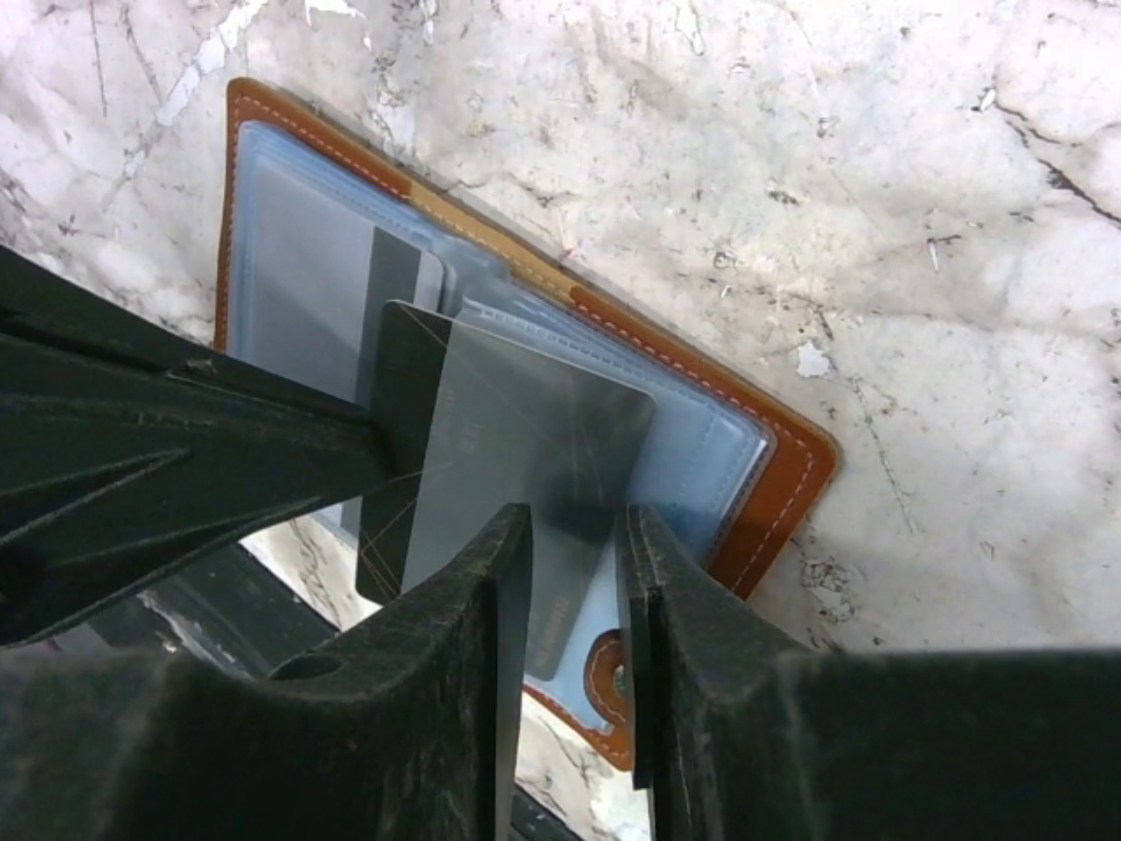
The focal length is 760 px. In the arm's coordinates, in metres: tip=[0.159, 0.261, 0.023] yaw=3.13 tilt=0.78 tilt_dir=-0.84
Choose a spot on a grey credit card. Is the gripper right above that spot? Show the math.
Grey credit card: at (538, 430)
Where the gripper would land: (594, 508)
Error right in the image ≈ -0.012 m
Error up in the image ≈ 0.015 m
Image right, in the arm's axes = (cos(yaw), sin(yaw)) = (cos(3.13), sin(3.13)) = (-1.000, 0.012)
Image up, in the arm's axes = (-sin(yaw), cos(yaw)) = (-0.012, -1.000)
Move = error right × image right + error up × image up = -0.012 × (-1.000, 0.012) + 0.015 × (-0.012, -1.000) = (0.012, -0.015) m
Goal = tip + move = (0.159, 0.261) + (0.012, -0.015) = (0.171, 0.246) m
Length of the move = √(0.012² + (-0.015)²) = 0.019 m
Lined up (within 0.02 m)? 0.019 < 0.02, so yes
